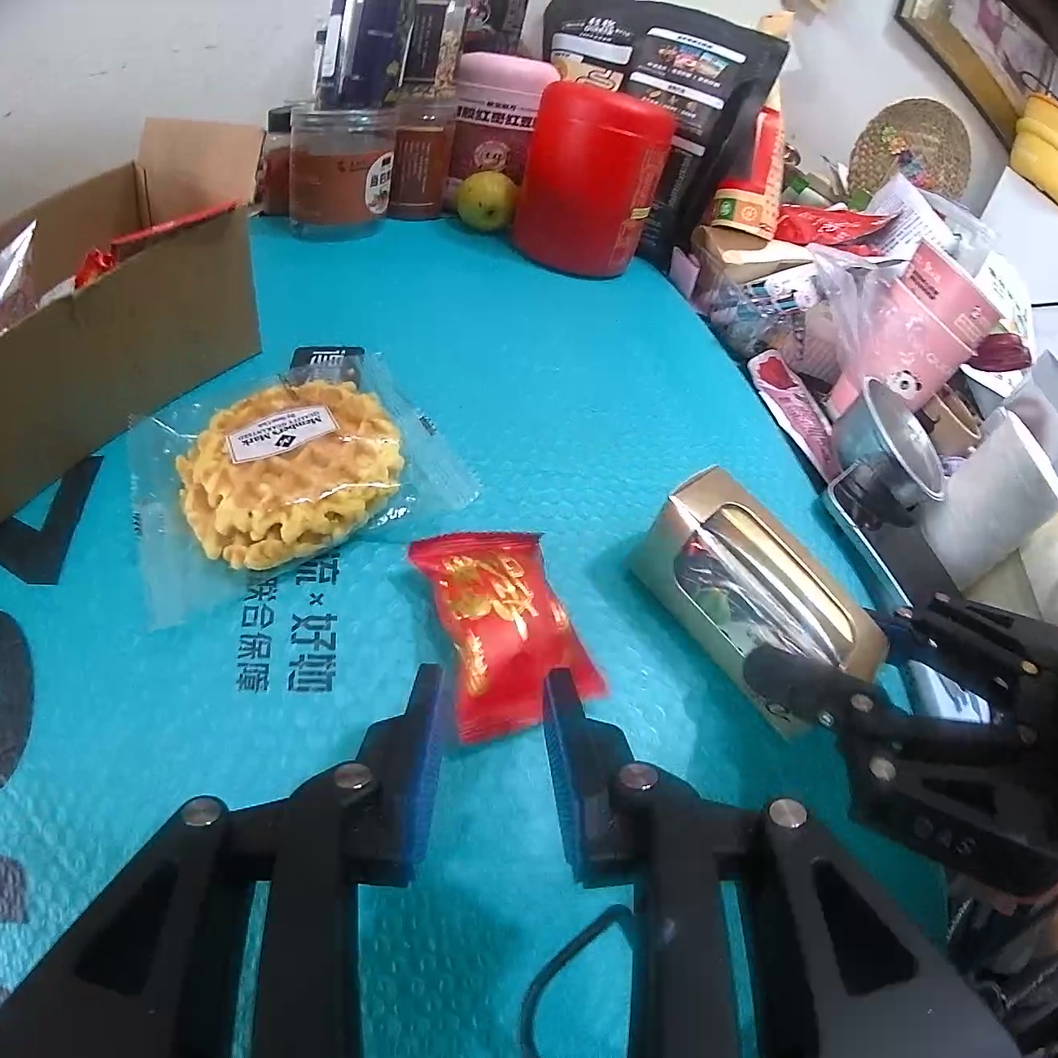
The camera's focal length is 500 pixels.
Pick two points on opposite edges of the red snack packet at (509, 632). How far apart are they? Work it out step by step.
Actual span ≈ 6.4 cm
Endpoints: (481, 533), (535, 724)
Apparent span = √((535 - 481)² + (724 - 533)²) = 198 px
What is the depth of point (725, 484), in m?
0.169
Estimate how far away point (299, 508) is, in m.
0.159
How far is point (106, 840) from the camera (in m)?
0.107
